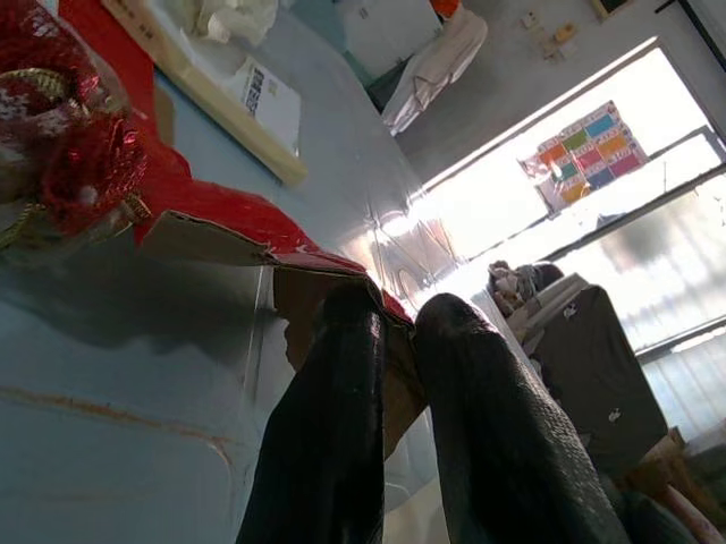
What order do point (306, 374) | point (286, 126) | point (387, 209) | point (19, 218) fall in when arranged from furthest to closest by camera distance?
point (387, 209) > point (286, 126) > point (19, 218) > point (306, 374)

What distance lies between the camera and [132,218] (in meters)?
0.109

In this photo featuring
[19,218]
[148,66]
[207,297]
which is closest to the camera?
[19,218]

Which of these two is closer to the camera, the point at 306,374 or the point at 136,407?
the point at 306,374

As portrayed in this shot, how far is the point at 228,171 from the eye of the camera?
230mm

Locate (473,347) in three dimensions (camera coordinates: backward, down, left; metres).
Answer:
(-0.074, 0.012, -0.017)

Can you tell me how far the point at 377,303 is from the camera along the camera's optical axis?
0.096 meters

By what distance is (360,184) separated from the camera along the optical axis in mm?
434

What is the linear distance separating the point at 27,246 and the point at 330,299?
71 mm

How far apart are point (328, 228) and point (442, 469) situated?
0.809 ft

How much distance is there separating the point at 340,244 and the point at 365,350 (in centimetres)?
23.8

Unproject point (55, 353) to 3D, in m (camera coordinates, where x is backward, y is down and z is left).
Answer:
(-0.105, 0.019, 0.071)

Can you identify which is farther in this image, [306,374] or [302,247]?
[302,247]

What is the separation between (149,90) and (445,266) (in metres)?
0.438

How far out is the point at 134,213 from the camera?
4.27 inches

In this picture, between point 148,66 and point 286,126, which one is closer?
point 148,66

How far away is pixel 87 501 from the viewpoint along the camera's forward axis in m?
0.099

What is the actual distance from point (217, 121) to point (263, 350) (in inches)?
5.24

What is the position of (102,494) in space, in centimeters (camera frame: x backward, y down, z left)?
(-10.2, 4.9, 5.8)

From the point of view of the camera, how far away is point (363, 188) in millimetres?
435

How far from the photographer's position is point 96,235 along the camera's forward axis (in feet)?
0.349

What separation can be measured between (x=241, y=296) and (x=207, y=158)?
8.4 centimetres

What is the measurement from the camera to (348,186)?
398 millimetres
